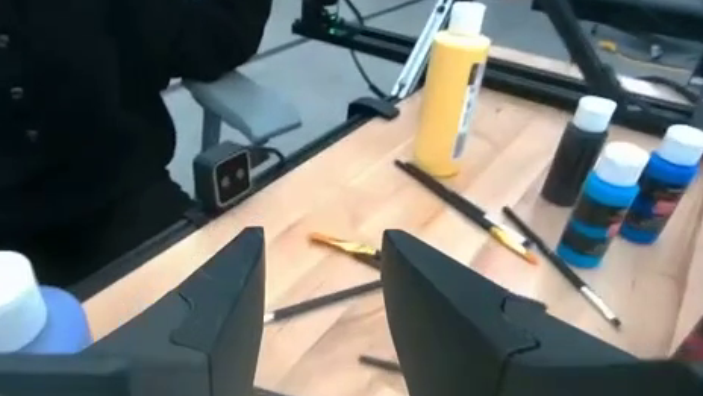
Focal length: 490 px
[request] To push the small bottle at pixel (609,193) aside, should the gripper travel along the left or right part of the frame?
[reply] Right.
[request] Judged from the camera's view, is the sentence 'the blue bottle at pixel (670,173) is not on the gripper's right' false or true?
[reply] False.
[request] Does the small bottle at pixel (609,193) fall inside the right half of the frame?
[reply] Yes.
